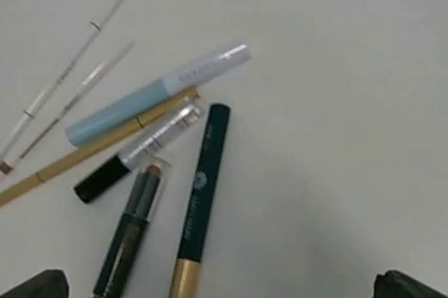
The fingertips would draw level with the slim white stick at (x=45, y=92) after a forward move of 20.3 centimeters.
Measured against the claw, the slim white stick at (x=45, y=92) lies left.
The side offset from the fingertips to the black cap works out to 6.6 centimeters left.
